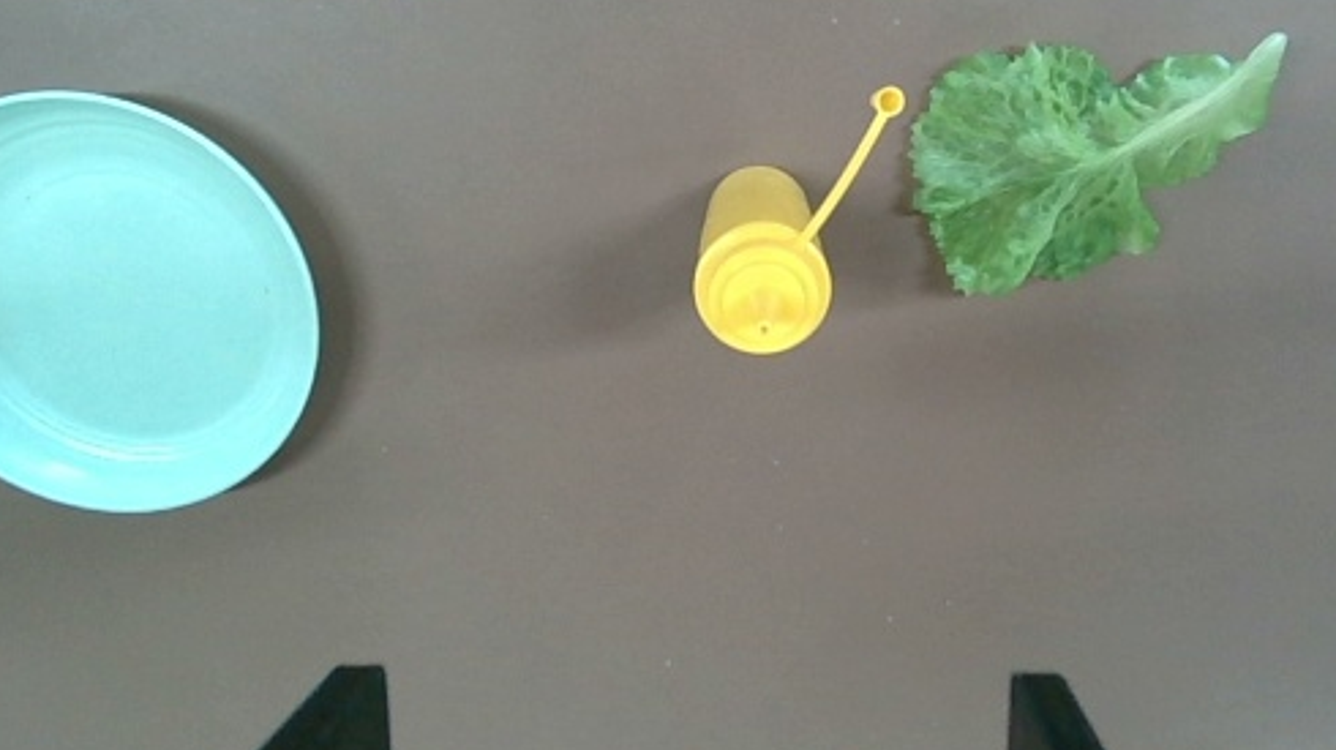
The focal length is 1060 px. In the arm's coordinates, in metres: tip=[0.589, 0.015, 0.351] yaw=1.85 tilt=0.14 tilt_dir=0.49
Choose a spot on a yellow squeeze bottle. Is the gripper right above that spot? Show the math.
Yellow squeeze bottle: at (762, 279)
Spot straight below the gripper: (723, 341)
Offset right in the image ≈ 0.014 m
Offset up in the image ≈ 0.022 m
Image right, in the arm's axes = (cos(yaw), sin(yaw)) = (cos(1.85), sin(1.85)) = (-0.276, 0.961)
Image up, in the arm's axes = (-sin(yaw), cos(yaw)) = (-0.961, -0.276)
Move = offset right × image right + offset up × image up = 0.014 × (-0.276, 0.961) + 0.022 × (-0.961, -0.276) = (-0.025, 0.007) m
Goal = tip + move = (0.589, 0.015) + (-0.025, 0.007) = (0.564, 0.022) m
Length of the move = √((-0.025)² + 0.007²) = 0.026 m
Lined up (within 0.02 m)? 0.026 ≥ 0.02, so no
